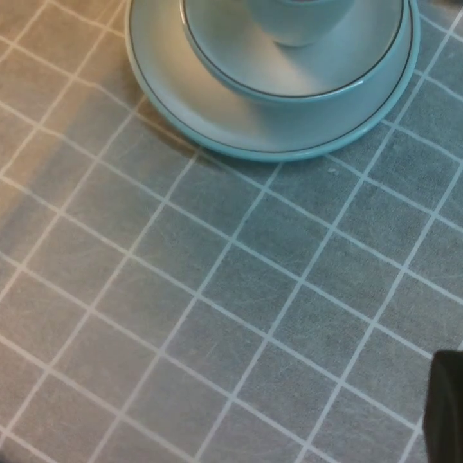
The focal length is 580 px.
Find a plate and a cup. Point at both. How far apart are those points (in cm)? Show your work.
Plate: at (279, 72), depth ~ 32.8 cm
Cup: at (296, 21), depth ~ 30.8 cm
Difference across the image ~ 2.3 cm
Depth difference = 32.8 - 30.8 = 2.0 cm
Distance = sqrt(difference across the image**2 + depth difference**2) = sqrt(2.3**2 + 2.0**2) = 3.0 cm
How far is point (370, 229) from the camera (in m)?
0.354
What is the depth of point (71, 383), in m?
0.328
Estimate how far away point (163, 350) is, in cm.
33.4
